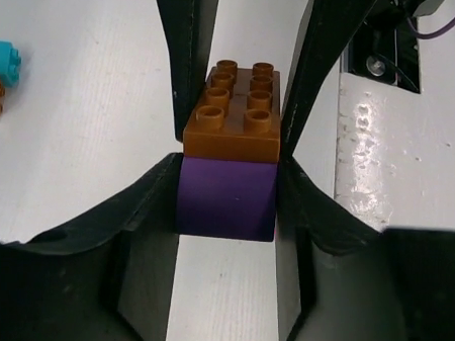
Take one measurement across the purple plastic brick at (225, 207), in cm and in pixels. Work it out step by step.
True size ≈ 2.3 cm
Edge pixels: (224, 237), (229, 161)
Apparent size = sqrt((229 - 224)^2 + (237 - 161)^2) = 76 px
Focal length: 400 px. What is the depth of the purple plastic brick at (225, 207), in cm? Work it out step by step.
Distance = focal length * true size / apparent size = 400 * 2.3 / 76 = 12.1 cm
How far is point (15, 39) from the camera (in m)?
0.38
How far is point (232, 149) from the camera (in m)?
0.13
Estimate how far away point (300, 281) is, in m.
0.07
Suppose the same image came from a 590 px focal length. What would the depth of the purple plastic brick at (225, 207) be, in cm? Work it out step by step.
Distance = focal length * true size / apparent size = 590 * 2.3 / 76 = 17.9 cm
